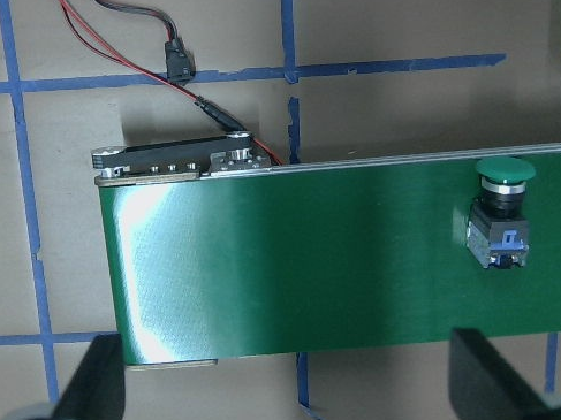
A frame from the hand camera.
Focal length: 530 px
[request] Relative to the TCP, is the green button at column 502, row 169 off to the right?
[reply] yep
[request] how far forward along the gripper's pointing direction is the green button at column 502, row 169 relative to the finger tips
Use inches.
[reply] 9.4
